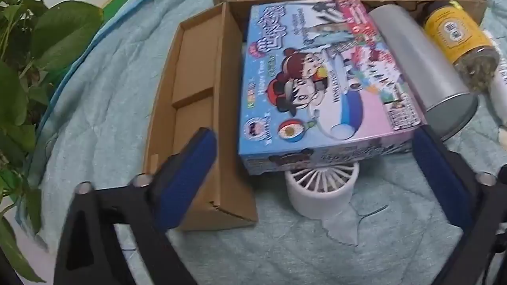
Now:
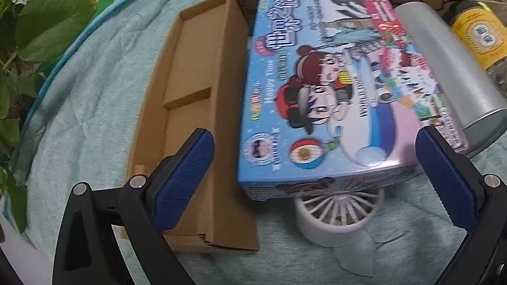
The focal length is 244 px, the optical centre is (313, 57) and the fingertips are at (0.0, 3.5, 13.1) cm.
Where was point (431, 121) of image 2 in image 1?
[393, 104]
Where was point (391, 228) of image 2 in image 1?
[371, 202]
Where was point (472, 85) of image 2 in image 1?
[436, 75]
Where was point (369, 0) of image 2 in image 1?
[345, 7]
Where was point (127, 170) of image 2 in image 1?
[143, 163]
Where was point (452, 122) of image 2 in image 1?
[412, 105]
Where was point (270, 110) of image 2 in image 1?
[262, 99]
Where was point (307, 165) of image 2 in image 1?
[292, 139]
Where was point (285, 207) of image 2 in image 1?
[278, 185]
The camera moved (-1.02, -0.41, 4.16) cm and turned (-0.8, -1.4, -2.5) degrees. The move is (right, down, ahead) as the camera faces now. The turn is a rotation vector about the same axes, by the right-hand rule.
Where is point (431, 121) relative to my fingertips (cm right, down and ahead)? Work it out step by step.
In image 1: (393, 104)
Lens distortion: too large to triangulate
Depth ~ 14.8 cm
Right of the camera ~ 8.0 cm
Down from the camera ~ 4.4 cm
Offset = (right, down, depth) - fingertips = (8.0, 4.4, 14.8) - (0.0, 3.5, 13.1) = (8.0, 0.9, 1.7) cm
If I closed now, would that point be between the fingertips? no
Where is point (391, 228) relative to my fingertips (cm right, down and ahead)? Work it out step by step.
In image 1: (371, 202)
Lens distortion: too large to triangulate
Depth ~ 16.1 cm
Right of the camera ~ 6.6 cm
Down from the camera ~ 14.5 cm
Offset = (right, down, depth) - fingertips = (6.6, 14.5, 16.1) - (0.0, 3.5, 13.1) = (6.6, 11.0, 3.0) cm
If I closed now, would that point be between the fingertips? no
